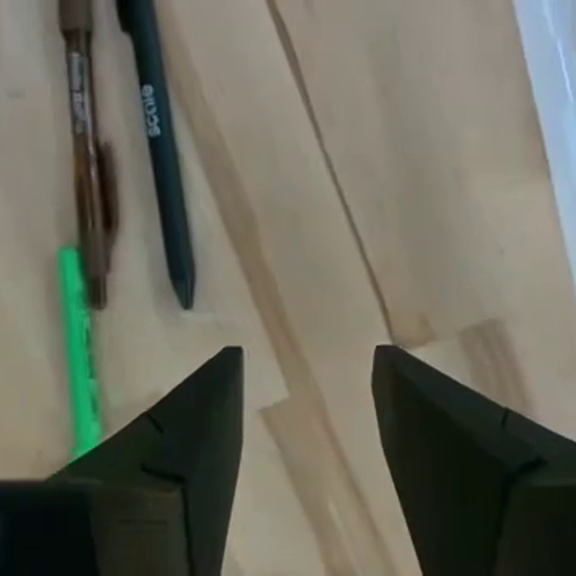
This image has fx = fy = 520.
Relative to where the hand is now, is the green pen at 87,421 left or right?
left
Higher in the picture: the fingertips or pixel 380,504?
the fingertips
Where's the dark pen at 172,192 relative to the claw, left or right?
left
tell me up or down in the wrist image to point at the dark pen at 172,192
up
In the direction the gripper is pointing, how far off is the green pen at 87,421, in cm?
6.6 cm
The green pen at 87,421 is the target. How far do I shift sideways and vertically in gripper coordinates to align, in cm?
7.9 cm to the left, 5.9 cm down
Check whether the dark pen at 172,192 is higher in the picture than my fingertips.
yes
